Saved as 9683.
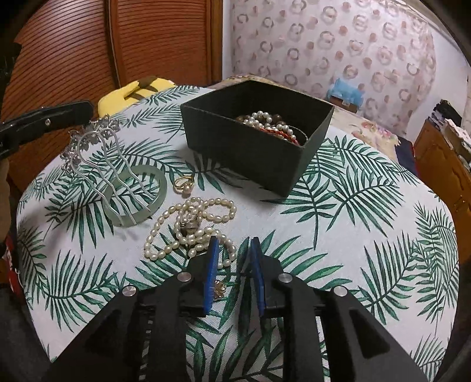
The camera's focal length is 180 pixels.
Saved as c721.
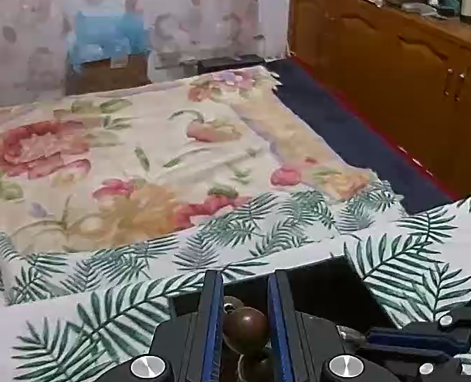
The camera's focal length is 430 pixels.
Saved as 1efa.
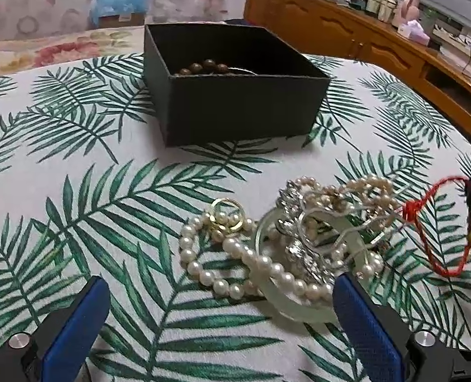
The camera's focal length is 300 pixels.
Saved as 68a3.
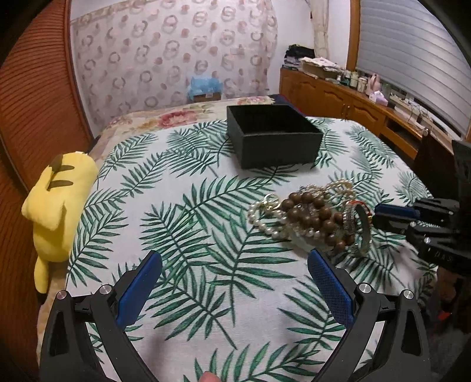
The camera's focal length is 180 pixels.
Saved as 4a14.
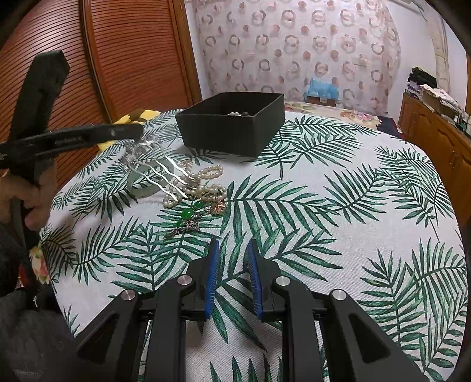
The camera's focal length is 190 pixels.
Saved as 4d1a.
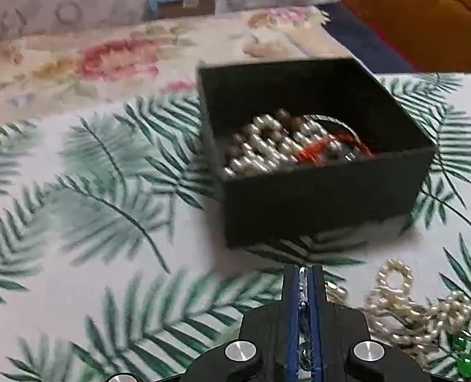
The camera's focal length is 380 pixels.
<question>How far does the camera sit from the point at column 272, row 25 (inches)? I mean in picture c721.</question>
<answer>87.3</answer>
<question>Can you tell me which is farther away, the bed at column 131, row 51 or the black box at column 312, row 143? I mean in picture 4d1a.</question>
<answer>bed</answer>
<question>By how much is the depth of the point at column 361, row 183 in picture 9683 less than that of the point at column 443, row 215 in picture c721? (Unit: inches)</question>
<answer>9.7</answer>
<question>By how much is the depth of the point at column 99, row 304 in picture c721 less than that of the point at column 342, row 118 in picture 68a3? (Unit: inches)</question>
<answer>37.6</answer>
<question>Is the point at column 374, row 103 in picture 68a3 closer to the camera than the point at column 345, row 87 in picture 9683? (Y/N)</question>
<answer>Y</answer>
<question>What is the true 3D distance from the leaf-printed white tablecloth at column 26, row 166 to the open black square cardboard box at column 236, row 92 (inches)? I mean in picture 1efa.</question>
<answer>6.2</answer>
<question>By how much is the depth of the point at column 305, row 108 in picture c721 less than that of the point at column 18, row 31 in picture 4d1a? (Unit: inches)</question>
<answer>17.4</answer>
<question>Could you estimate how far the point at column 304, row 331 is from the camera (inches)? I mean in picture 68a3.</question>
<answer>4.7</answer>
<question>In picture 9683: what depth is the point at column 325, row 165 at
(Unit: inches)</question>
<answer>7.5</answer>
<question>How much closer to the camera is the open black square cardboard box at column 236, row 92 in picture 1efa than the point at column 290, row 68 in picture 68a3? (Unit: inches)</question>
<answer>59.8</answer>
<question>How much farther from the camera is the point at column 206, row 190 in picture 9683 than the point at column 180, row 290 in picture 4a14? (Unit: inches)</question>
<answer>3.8</answer>
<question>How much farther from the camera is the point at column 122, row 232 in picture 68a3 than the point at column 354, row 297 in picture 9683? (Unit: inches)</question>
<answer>5.1</answer>
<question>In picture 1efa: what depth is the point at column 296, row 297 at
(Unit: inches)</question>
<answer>5.4</answer>
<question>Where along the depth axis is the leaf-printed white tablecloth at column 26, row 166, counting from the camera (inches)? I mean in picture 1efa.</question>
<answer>6.9</answer>
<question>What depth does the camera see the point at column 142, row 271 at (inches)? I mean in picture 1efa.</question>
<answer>5.7</answer>
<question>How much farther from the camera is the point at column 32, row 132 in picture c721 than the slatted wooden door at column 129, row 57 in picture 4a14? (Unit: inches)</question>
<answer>15.2</answer>
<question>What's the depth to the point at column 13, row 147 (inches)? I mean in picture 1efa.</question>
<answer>7.3</answer>
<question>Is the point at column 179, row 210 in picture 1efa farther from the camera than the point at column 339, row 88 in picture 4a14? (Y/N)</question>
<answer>N</answer>
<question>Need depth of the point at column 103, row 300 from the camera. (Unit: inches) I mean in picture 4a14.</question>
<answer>4.4</answer>
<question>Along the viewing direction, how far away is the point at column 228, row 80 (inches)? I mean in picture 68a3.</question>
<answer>70.5</answer>
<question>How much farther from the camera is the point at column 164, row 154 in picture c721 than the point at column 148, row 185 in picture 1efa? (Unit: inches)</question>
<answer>34.2</answer>
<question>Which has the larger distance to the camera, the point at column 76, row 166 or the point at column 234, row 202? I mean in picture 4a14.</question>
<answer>point at column 76, row 166</answer>
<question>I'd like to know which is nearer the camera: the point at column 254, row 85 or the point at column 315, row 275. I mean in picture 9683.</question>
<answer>point at column 315, row 275</answer>
